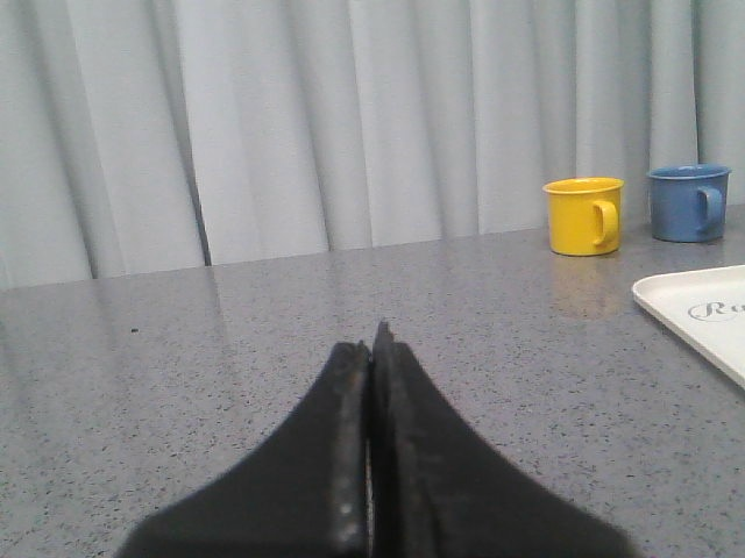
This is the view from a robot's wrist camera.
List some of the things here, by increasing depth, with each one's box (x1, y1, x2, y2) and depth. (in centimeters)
- white tray: [632, 265, 745, 388]; 41.1 cm
- yellow mug: [544, 177, 624, 256]; 55.6 cm
- blue mug: [647, 164, 731, 242]; 55.7 cm
- white curtain: [0, 0, 745, 288]; 67.7 cm

